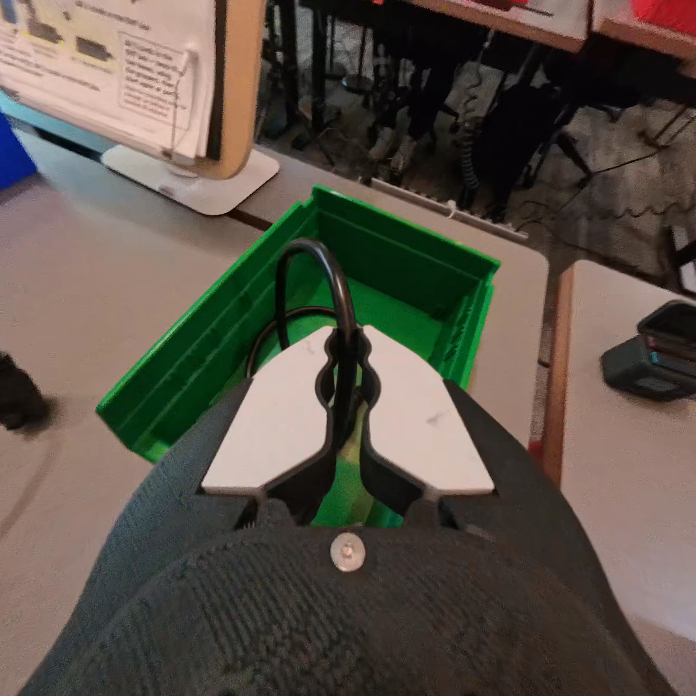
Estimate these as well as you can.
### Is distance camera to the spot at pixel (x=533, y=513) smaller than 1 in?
no

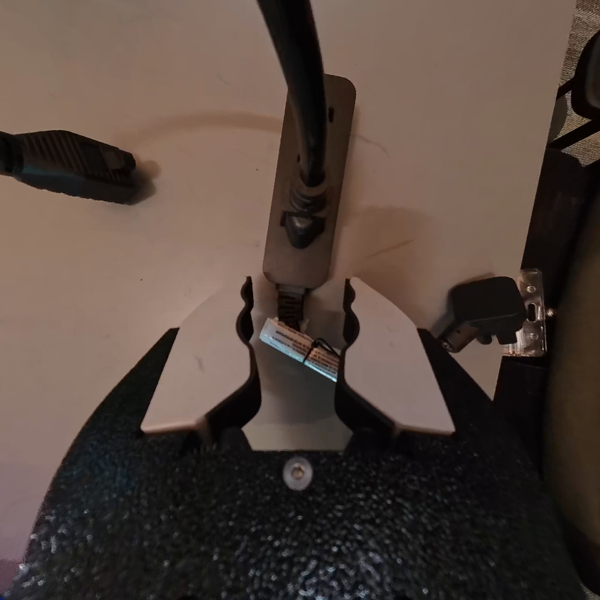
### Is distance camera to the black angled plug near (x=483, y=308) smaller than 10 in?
yes

